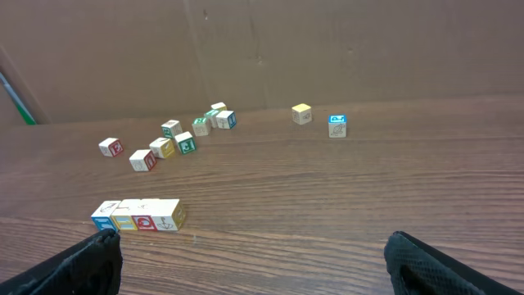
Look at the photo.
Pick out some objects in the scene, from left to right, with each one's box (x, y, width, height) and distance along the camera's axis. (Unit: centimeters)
white letter block: [91, 201, 30, 30], 35.5 cm
white letter block: [99, 138, 25, 19], 55.4 cm
white letter block: [111, 199, 29, 31], 35.0 cm
white letter block: [129, 149, 27, 22], 47.7 cm
white letter block: [129, 199, 31, 32], 34.3 cm
white letter block: [150, 138, 25, 21], 50.8 cm
white letter block: [151, 199, 35, 32], 33.3 cm
white letter block: [161, 120, 22, 18], 57.6 cm
white letter block: [174, 131, 22, 24], 51.0 cm
white letter block: [192, 117, 19, 19], 56.5 cm
white letter block: [205, 110, 15, 18], 58.5 cm
white letter block: [211, 102, 16, 9], 62.9 cm
white letter block: [216, 111, 21, 18], 56.7 cm
white letter block: [292, 103, 20, 22], 52.7 cm
white letter block: [328, 115, 19, 23], 46.1 cm

